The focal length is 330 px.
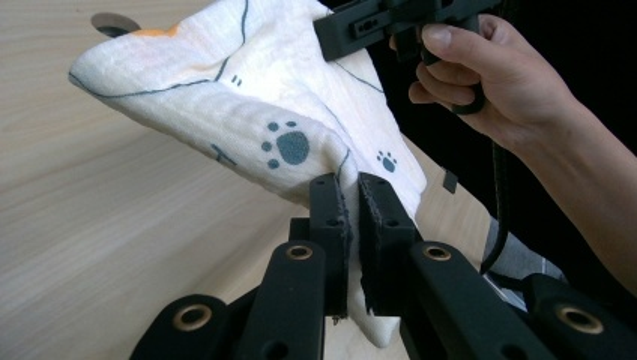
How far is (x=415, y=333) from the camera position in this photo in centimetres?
6.9

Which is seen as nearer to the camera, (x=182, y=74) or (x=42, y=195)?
(x=182, y=74)

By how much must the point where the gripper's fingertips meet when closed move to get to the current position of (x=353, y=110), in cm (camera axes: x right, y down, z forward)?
(1.0, -4.6, 6.8)

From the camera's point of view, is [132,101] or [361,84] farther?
[361,84]

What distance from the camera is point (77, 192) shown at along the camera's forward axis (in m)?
0.248

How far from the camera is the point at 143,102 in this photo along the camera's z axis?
0.090m

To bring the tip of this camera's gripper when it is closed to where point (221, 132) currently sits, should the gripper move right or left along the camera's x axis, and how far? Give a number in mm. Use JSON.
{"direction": "left", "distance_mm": 37}

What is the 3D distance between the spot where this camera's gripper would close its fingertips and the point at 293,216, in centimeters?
21.9

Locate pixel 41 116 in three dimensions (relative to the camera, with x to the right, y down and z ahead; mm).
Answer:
(-232, -54, 270)

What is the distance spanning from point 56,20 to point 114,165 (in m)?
0.193

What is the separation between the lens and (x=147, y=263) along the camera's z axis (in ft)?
0.792

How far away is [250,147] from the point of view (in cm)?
9.3

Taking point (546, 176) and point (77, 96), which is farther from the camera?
point (77, 96)

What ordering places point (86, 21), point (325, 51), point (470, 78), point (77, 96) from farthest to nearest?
point (86, 21)
point (77, 96)
point (470, 78)
point (325, 51)

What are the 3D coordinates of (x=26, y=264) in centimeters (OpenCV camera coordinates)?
(-18.9, 5.5, 20.9)

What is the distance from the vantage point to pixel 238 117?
0.307ft

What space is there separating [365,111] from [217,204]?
17.4 centimetres

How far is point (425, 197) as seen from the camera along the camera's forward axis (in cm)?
45.1

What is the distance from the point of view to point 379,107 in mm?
195

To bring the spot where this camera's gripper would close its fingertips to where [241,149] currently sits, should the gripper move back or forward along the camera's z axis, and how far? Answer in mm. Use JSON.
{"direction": "back", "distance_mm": 21}

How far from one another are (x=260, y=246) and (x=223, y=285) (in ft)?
0.159

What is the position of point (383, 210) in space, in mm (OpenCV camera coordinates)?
(16, 8, 82)

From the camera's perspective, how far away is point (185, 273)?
24.9cm

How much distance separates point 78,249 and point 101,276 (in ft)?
0.084

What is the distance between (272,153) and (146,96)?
38 mm

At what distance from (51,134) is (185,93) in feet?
0.819

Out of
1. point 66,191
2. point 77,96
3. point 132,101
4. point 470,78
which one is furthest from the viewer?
point 77,96
